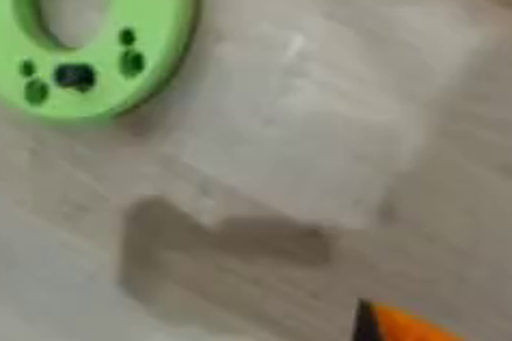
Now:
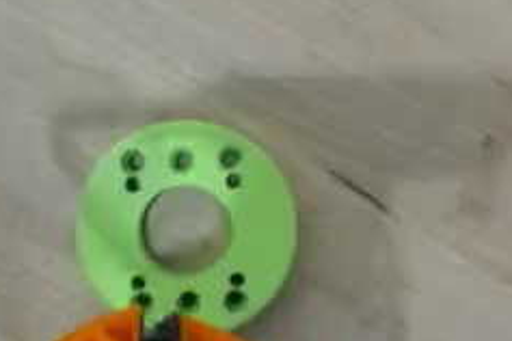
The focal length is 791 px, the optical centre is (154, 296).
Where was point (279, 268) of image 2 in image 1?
[168, 13]
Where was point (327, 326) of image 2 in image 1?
[247, 85]
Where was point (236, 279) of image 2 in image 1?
[126, 37]
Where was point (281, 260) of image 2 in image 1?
[168, 1]
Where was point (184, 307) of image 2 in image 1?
[83, 86]
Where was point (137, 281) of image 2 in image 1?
[27, 67]
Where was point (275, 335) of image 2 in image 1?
[191, 106]
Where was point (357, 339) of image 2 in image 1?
[285, 95]
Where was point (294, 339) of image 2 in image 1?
[213, 108]
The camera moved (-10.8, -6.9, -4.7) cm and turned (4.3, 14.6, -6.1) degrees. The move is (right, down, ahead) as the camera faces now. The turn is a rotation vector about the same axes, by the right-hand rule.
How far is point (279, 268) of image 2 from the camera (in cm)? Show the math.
Same point in image 1: (168, 13)
Lens distortion: small
Without the rotation = (168, 13) rotated by (-4.3, -14.6, 6.1) degrees = (-7, 65)
Shift in x = -7 - 279 = -286 px
Pixels from centre = -7 - 154 = -161 px
Depth = (focal length * move right - pixels from centre * move ahead) / shift = (791 * (-10.8) - (-161) * (-4.7)) / (-286) = (-8542.8 - 756.7) / (-286) = -9299.5 / (-286) = 32.5 cm
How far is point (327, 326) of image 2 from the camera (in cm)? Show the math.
Same point in image 1: (247, 85)
Lens distortion: small
Without the rotation = (247, 85) rotated by (-4.3, -14.6, 6.1) degrees = (63, 148)
Shift in x = 63 - 327 = -264 px
Pixels from centre = 63 - 154 = -91 px
Depth = (focal length * move right - pixels from centre * move ahead) / shift = (791 * (-10.8) - (-91) * (-4.7)) / (-264) = (-8542.8 - 427.7) / (-264) = -8970.5 / (-264) = 34.0 cm
